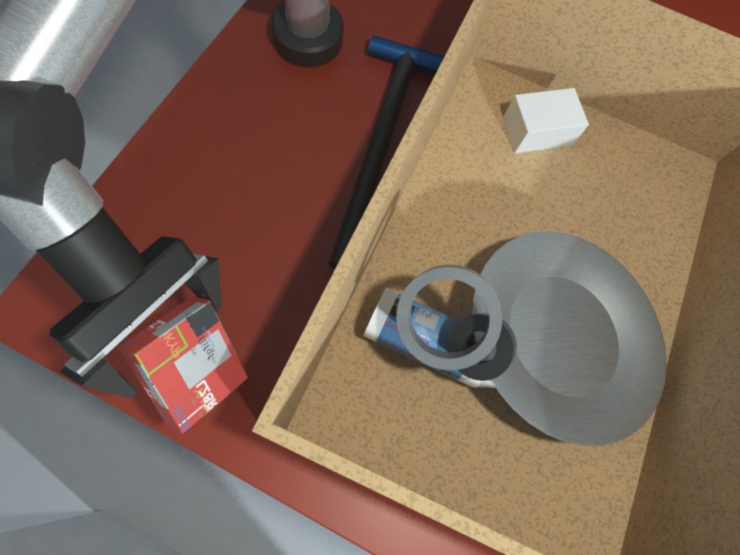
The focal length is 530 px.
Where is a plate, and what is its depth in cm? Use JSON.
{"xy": [575, 339], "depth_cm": 59.9}
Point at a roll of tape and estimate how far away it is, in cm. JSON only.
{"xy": [502, 346], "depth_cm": 51.2}
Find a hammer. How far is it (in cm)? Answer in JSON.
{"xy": [381, 129], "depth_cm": 68.4}
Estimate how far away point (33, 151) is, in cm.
31.0
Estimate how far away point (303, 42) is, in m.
0.705
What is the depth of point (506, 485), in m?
0.576
